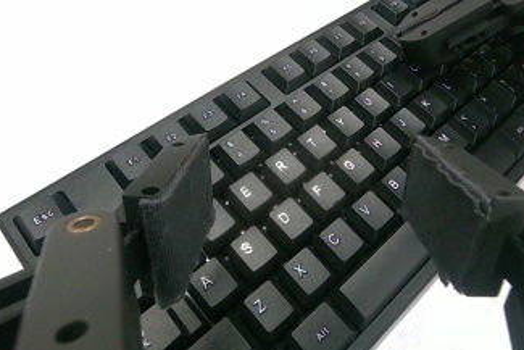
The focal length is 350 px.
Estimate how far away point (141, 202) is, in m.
0.074
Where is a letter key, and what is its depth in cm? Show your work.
Pixel: (299, 218)
Edge pixels: (273, 208), (304, 239)
Apparent size = sqrt((304 - 273)**2 + (239 - 208)**2) = 44 px
Real size ~ 1.7 cm
Depth = focal length * real size / apparent size = 350 * 1.7 / 44 = 13.5 cm
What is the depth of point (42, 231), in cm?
12.6
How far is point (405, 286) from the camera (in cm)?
13.6
